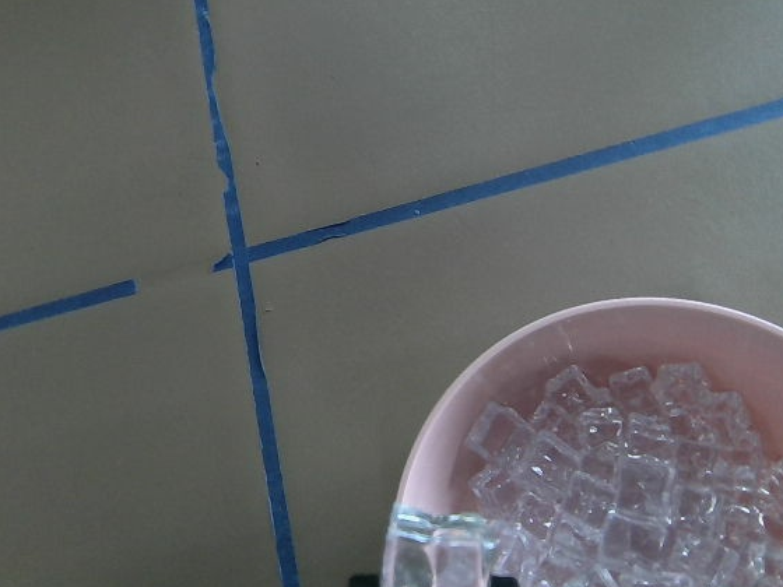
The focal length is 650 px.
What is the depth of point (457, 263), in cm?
37.8
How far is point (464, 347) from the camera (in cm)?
36.6
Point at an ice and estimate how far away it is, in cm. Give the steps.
Location: (631, 386)
Endpoints: (627, 371), (637, 410)
Span in the image = √((637 - 627)² + (410 - 371)²) = 40 px
Actual span ≈ 1.9 cm
Depth = focal length · actual span / span in the image = 650 · 1.9 / 40 = 30.9 cm
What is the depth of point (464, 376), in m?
0.264
